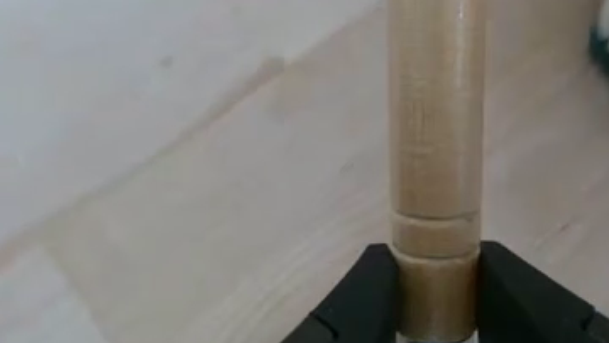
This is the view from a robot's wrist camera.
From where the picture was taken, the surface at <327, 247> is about 0.17 metres away.
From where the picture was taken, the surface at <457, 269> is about 0.09 metres away.
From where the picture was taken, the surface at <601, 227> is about 0.16 metres away.
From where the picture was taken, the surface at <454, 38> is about 0.09 metres away.
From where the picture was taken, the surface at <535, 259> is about 0.16 metres away.
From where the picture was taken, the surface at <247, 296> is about 0.17 metres away.
